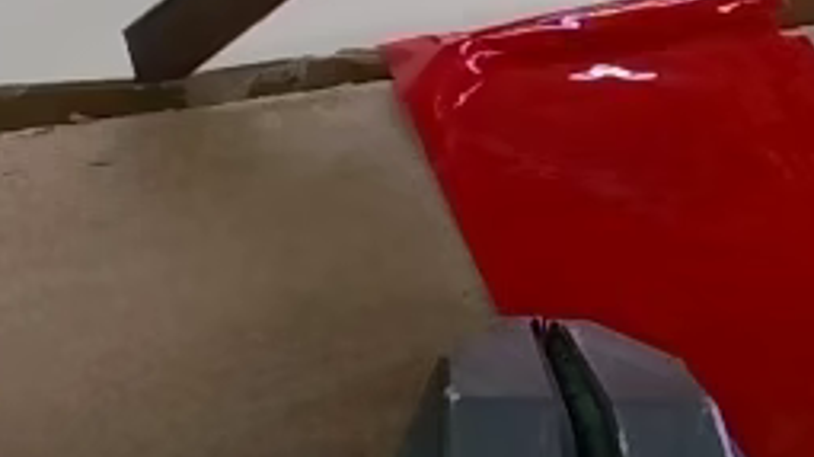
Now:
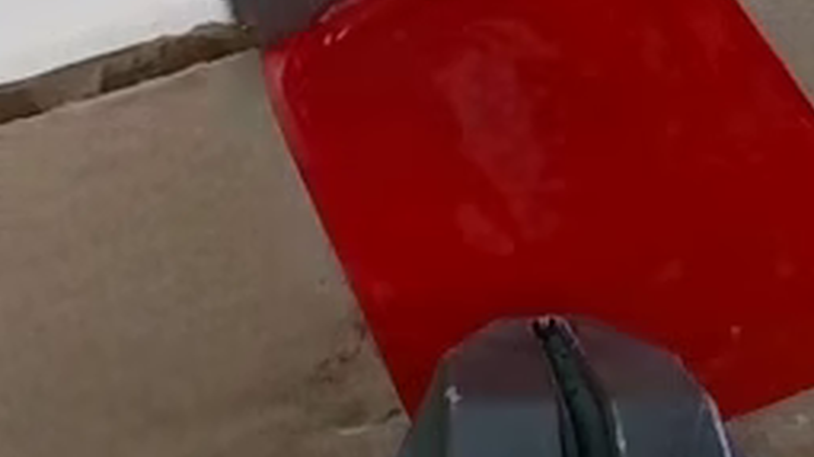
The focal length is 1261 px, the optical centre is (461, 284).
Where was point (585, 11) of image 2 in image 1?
[687, 101]
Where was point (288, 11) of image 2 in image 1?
moved
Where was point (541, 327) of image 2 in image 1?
on the gripper
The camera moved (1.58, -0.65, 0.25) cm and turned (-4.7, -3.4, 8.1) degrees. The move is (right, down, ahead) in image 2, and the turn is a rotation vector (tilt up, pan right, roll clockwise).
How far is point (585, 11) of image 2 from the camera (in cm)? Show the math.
Match in image 1: (687, 101)
Lens distortion: small
Without the rotation = (687, 101) rotated by (4.7, 3.4, -8.1) degrees = (733, -45)
Parallax in x = 733 - 585 = 148 px
Pixels from centre = 733 - 461 = 272 px
Depth = (focal length * move right - pixels from centre * move ahead) / parallax = (1261 * 1.58 - 272 * 0.25) / 148 = (1992.38 - 68) / 148 = 1924.38 / 148 = 13.0 cm
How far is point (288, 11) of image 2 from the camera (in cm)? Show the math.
Match in image 1: it moved, so can't triangulate
Estimated depth ≈ 12.8 cm
